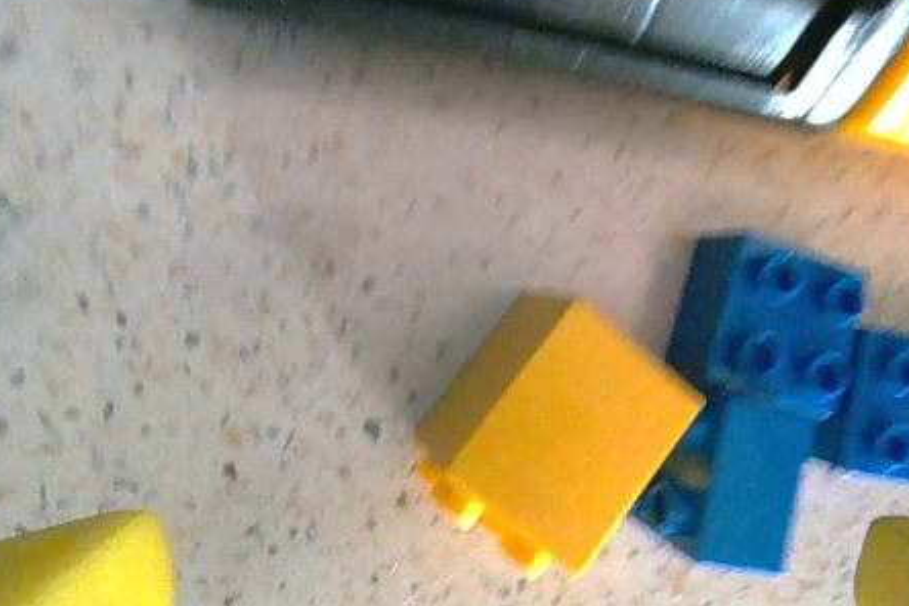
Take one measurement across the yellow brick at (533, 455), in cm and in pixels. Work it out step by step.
Physical size ≈ 4.2 cm
Endpoints: (482, 524), (626, 333)
Size in pixels = sqrt((626 - 482)^2 + (524 - 333)^2) = 239 px
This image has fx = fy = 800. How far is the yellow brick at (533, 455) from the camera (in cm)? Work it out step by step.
Distance = focal length * physical size / size in pixels = 800 * 4.2 / 239 = 14.1 cm
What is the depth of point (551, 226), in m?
0.169
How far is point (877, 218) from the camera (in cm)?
19.1
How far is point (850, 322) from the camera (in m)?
0.164
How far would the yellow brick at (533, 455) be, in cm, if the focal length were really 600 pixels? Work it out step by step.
Distance = focal length * physical size / size in pixels = 600 * 4.2 / 239 = 10.5 cm
